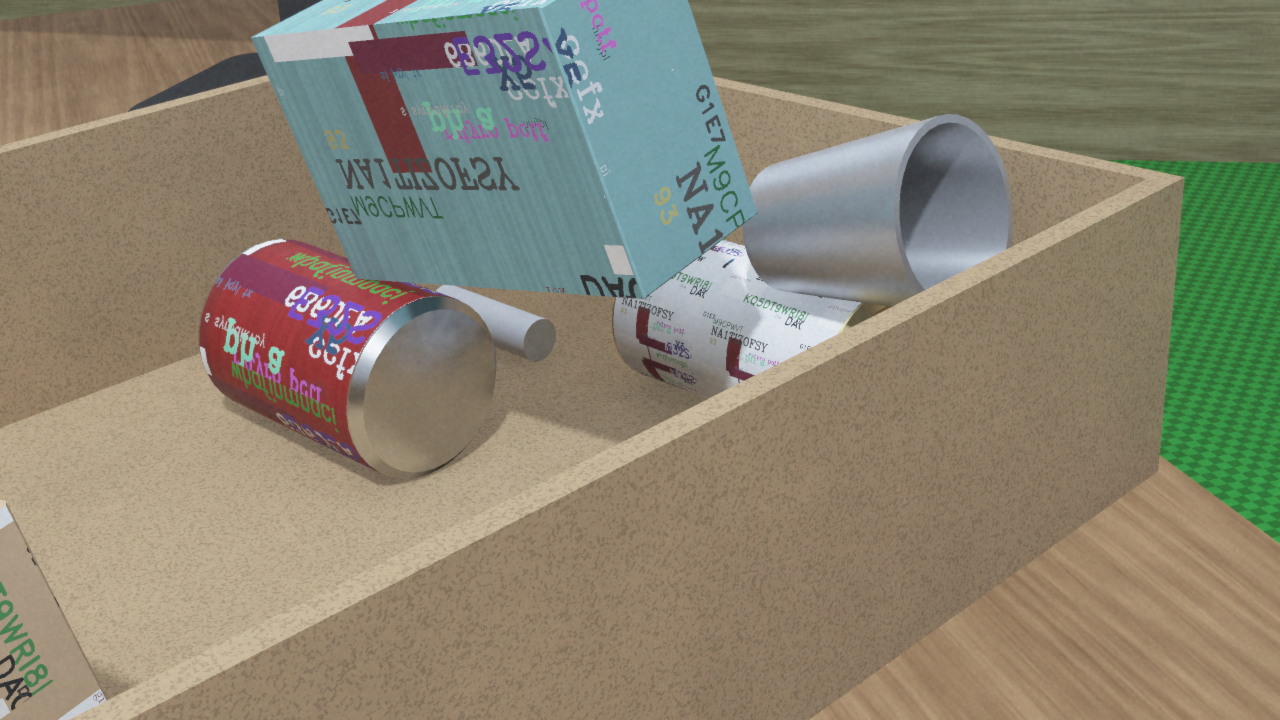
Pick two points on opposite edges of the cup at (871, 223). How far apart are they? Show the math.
Actual size ≈ 10.0 cm
Opposite edges: (749, 259), (1008, 184)
Size in the image = √((1008 - 749)² + (259 - 184)²) = 270 px
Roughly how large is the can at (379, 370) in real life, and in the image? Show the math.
Actual size ≈ 12.6 cm
Opposite edges: (205, 300), (486, 413)
Size in the image = √((486 - 205)² + (413 - 300)²) = 303 px
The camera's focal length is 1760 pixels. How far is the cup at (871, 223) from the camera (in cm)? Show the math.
Depth = focal length × actual size / size in the image = 1760 × 10.0 / 270 = 65.2 cm
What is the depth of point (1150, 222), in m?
0.626
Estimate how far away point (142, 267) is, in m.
0.787
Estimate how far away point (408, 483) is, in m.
0.696
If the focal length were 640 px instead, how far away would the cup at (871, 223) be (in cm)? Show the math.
Depth = focal length × actual size / size in the image = 640 × 10.0 / 270 = 23.7 cm
